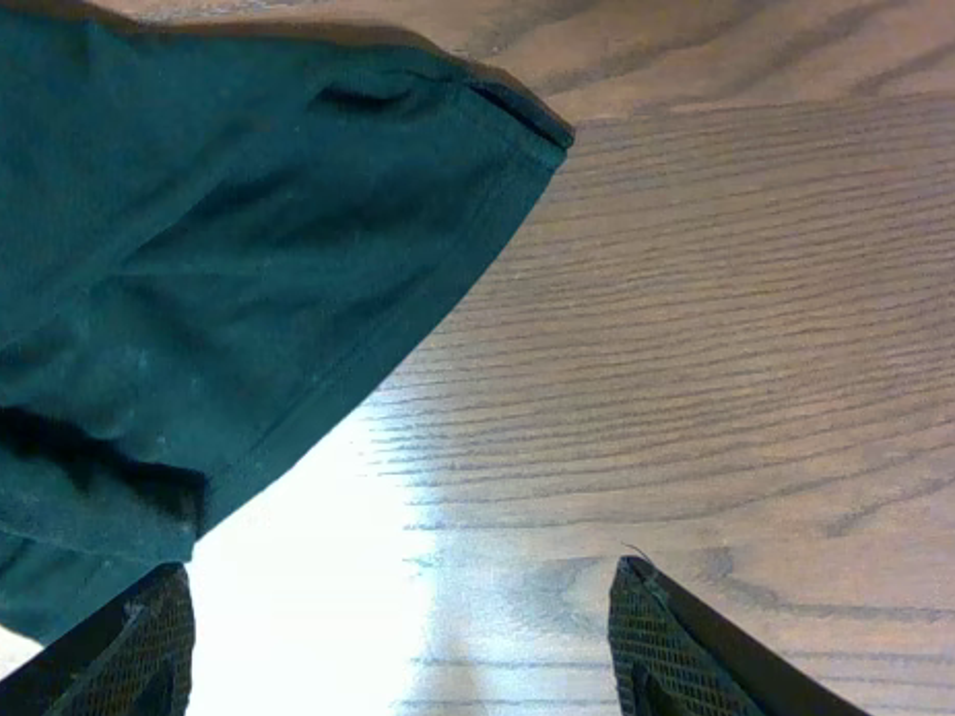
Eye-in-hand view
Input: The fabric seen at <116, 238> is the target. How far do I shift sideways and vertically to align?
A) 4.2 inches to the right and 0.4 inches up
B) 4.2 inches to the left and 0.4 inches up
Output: B
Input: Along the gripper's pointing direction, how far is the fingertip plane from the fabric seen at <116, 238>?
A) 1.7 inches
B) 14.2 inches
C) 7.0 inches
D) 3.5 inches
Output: C
